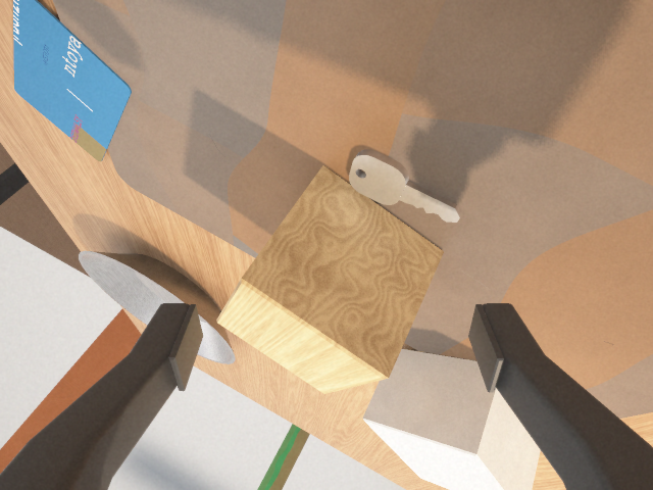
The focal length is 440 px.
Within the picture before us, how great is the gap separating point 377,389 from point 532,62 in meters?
0.182

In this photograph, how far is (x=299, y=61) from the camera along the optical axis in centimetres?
13.1

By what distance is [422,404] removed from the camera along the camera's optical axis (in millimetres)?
215

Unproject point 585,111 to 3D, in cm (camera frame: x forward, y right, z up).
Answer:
(10.3, 6.1, 3.1)

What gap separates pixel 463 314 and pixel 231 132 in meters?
0.125

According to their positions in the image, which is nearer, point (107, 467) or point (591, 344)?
point (107, 467)

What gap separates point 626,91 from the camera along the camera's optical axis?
0.313ft

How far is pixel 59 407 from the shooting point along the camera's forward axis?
2233 millimetres

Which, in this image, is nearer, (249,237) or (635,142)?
(635,142)

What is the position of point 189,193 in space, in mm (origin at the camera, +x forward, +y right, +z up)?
(228, -72, 27)

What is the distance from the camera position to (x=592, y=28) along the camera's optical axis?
0.090m

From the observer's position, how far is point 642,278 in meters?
0.131

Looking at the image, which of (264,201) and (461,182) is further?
(264,201)

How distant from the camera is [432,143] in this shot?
13.1 cm

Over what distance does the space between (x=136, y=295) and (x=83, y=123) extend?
0.223 metres

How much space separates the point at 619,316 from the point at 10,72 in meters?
0.296

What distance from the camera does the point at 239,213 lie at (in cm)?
21.9

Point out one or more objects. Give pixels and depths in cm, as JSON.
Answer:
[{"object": "key", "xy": [396, 185], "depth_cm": 14.7}, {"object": "block", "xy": [334, 288], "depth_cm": 14.2}, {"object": "card", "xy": [65, 79], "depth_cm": 20.0}, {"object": "box", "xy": [451, 425], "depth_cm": 20.0}, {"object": "plate", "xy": [151, 295], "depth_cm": 41.0}]
